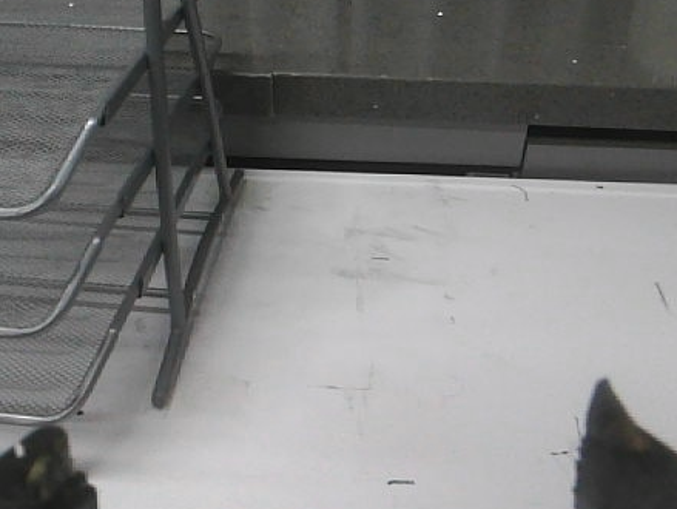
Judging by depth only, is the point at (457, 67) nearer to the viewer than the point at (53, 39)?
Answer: No.
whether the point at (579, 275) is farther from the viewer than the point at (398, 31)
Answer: No.
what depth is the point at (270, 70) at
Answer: ~65.6 cm.
